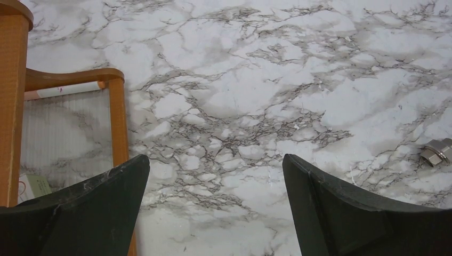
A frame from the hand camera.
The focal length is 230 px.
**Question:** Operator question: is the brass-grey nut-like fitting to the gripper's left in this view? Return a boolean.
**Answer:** False

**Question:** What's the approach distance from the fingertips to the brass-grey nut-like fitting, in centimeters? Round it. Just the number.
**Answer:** 10

